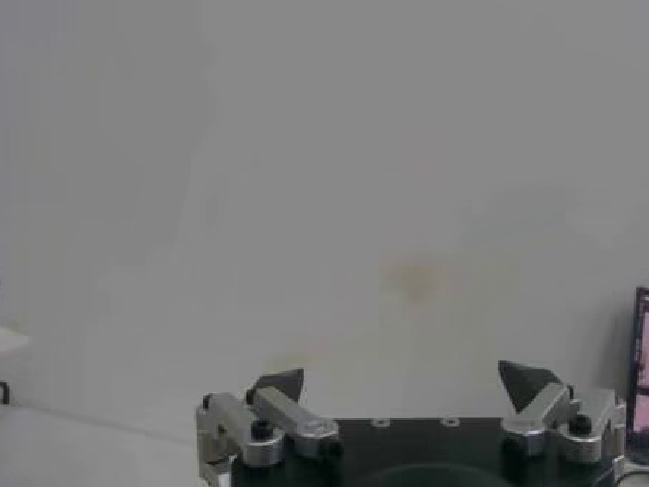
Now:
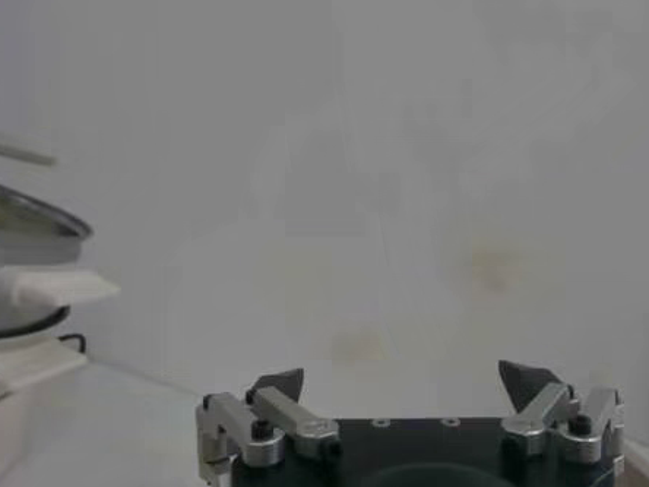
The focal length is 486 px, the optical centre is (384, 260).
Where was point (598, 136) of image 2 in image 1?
[504, 149]
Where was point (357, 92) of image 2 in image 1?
[273, 120]
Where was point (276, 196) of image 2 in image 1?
[200, 226]
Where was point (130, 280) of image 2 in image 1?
[54, 320]
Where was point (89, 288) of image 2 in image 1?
out of view
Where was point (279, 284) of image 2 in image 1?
[209, 311]
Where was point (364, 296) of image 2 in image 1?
[295, 316]
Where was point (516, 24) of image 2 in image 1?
[421, 48]
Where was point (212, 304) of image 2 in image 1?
[142, 337]
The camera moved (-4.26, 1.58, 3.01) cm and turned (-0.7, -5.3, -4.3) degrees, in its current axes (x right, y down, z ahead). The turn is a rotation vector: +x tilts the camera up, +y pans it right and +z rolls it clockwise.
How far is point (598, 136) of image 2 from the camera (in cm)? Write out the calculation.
In image 1: (504, 149)
Lens distortion: small
Corrected for the turn = (504, 149) rotated by (0.7, 5.3, 4.3) degrees = (562, 151)
Disparity in x = 562 − 598 = -36 px
Pixels from centre = 562 − 384 = 178 px
Depth = (focal length × move right − pixels from centre × move ahead) / disparity = (486 × (-4.26) − 178 × 3.01) / (-36) = (-2070.36 − 535.78) / (-36) = -2606.14 / (-36) = 72.4 cm
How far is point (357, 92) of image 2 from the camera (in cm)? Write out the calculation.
In image 1: (273, 120)
Lens distortion: small
Corrected for the turn = (273, 120) rotated by (0.7, 5.3, 4.3) degrees = (330, 110)
Disparity in x = 330 − 357 = -27 px
Pixels from centre = 330 − 384 = -54 px
Depth = (focal length × move right − pixels from centre × move ahead) / disparity = (486 × (-4.26) − (-54) × 3.01) / (-27) = (-2070.36 − (-162.54)) / (-27) = -1907.82 / (-27) = 70.7 cm
